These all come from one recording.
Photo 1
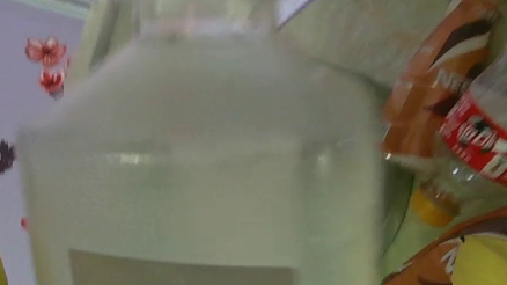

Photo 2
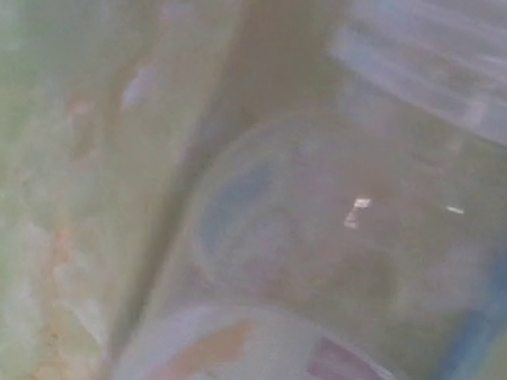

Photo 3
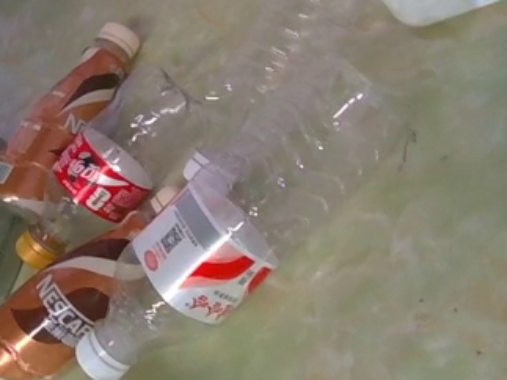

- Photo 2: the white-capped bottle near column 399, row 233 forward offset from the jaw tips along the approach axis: 4.6 centimetres.
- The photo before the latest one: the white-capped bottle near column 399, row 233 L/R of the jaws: Right.
